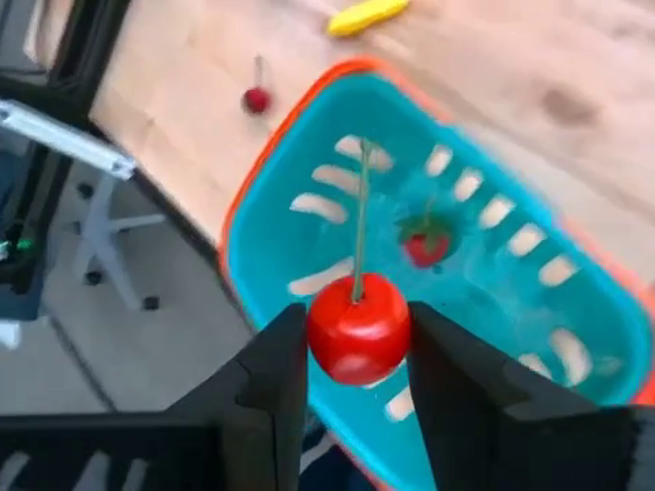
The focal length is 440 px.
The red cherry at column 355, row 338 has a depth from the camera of 9.2 centimetres.
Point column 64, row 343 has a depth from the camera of 207.3 centimetres.
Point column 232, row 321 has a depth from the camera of 151.1 centimetres.
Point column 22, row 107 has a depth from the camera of 46.4 centimetres.
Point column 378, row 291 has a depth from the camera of 9.9 centimetres.
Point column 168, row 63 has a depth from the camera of 45.4 centimetres.
